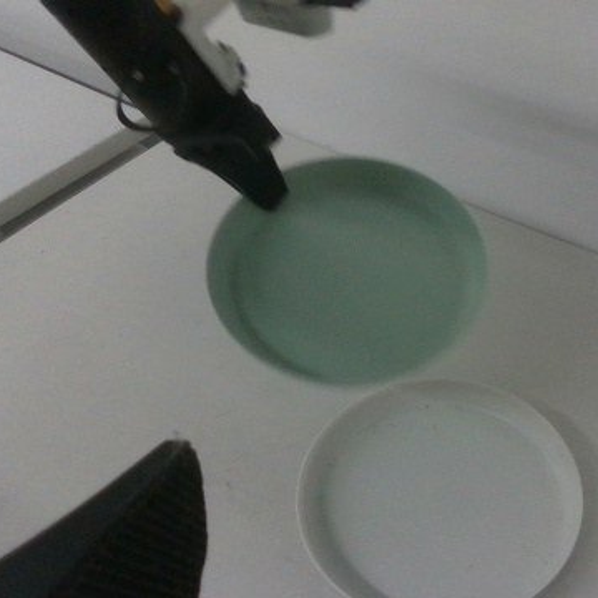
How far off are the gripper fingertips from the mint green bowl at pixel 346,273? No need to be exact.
40 centimetres

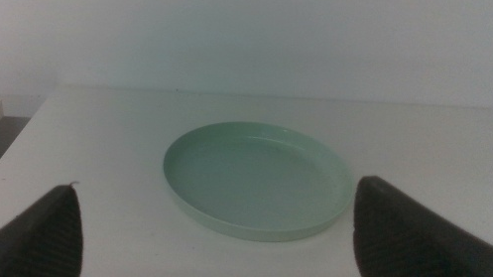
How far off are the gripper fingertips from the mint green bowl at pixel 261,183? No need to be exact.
35 centimetres

